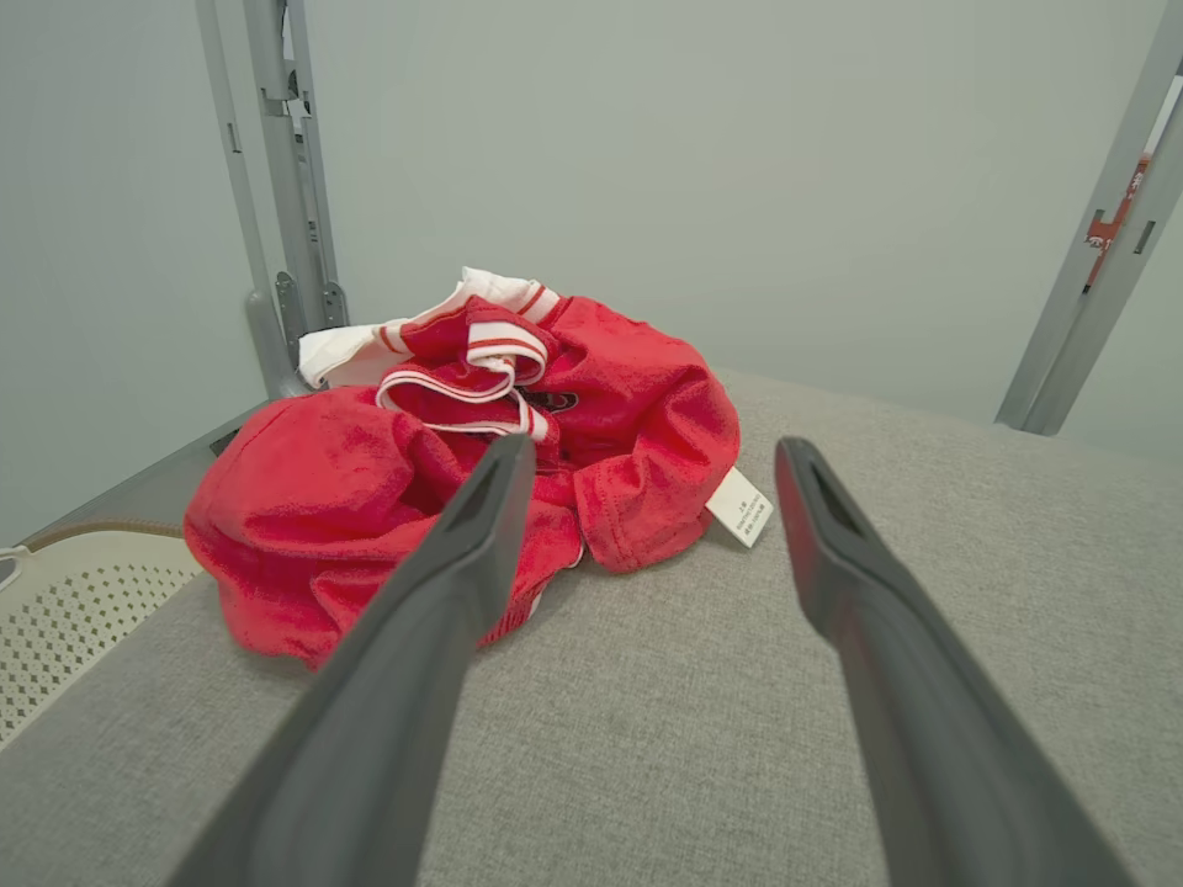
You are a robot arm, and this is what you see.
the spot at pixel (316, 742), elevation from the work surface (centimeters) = 15.2
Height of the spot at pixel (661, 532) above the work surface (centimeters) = 2.3
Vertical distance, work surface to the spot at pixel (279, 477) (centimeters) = 6.0
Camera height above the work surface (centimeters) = 20.9
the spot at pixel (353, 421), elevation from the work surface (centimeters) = 7.4
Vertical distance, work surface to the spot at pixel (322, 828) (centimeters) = 15.0
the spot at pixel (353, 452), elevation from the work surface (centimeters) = 6.6
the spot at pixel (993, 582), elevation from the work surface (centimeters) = 0.0
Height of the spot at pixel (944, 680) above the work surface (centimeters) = 15.5
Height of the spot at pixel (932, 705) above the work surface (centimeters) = 15.4
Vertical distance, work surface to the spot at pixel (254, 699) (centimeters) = 0.0
